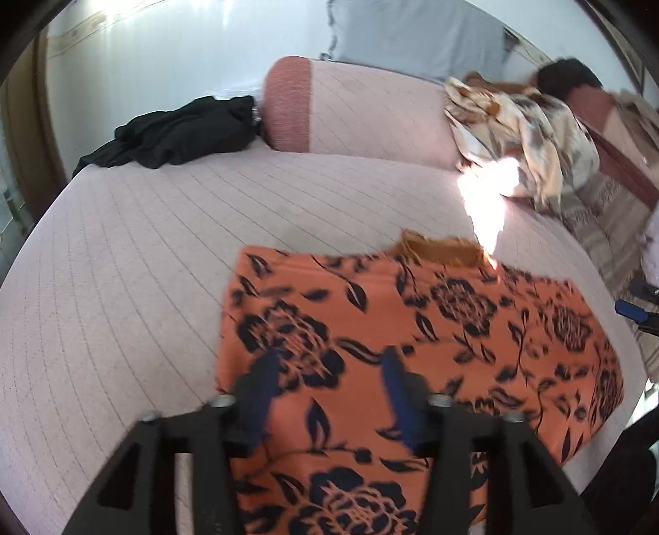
the spot at pixel (346, 279)/the spot at pixel (263, 306) closer to camera	The spot at pixel (263, 306)
real distance the pink quilted bed near (140, 270) to the spot at pixel (280, 114)	43.4 centimetres
real distance the spot at pixel (247, 128) to the spot at pixel (263, 306)	39.9 centimetres
